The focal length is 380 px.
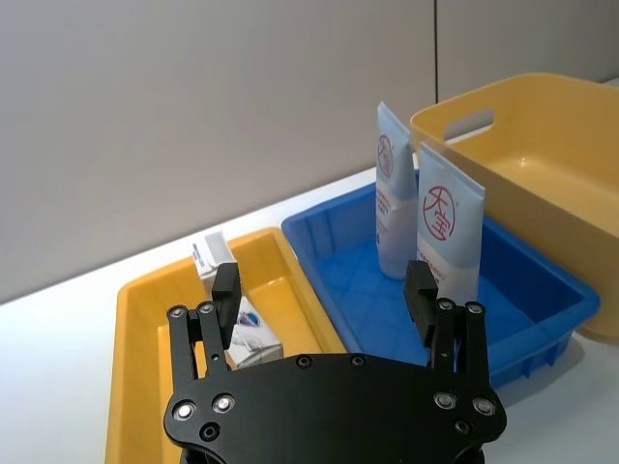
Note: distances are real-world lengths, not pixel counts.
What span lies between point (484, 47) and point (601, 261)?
381 mm

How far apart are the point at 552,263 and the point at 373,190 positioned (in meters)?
0.189

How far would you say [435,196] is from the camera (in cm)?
25.5

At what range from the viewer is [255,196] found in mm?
577

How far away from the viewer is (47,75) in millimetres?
399

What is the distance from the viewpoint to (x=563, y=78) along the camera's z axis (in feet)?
1.301

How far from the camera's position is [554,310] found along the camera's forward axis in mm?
304

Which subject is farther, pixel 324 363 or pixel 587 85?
pixel 587 85

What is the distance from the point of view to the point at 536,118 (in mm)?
444

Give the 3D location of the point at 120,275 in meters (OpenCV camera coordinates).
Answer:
(-0.253, 0.058, 0.508)

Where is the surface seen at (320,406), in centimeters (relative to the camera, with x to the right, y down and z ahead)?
(0.3, 4.8, 10.5)

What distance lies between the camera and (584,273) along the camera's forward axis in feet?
0.919

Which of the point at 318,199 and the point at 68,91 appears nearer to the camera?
the point at 68,91

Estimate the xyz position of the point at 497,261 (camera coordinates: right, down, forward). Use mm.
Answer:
(174, 27, 349)

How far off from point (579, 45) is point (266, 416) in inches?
28.78

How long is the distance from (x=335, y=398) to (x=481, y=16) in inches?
21.57

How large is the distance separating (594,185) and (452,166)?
291 mm

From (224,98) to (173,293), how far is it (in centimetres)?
25.0

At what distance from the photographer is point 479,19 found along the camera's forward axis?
1.613 feet

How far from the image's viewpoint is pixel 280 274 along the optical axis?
438 mm

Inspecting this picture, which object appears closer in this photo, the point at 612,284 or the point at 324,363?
the point at 324,363

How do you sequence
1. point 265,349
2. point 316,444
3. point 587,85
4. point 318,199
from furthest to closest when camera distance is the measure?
point 318,199 > point 587,85 > point 265,349 > point 316,444

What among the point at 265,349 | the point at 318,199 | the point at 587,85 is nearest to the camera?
the point at 265,349
